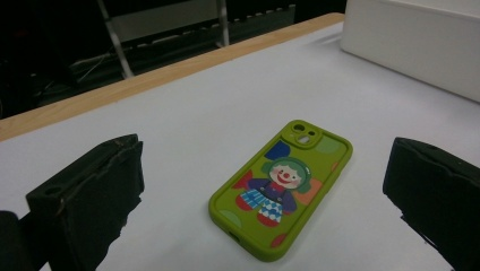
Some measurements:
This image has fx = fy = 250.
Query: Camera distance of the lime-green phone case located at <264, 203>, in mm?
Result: 208 mm.
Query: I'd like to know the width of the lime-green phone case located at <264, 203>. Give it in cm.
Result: 7.3 cm.
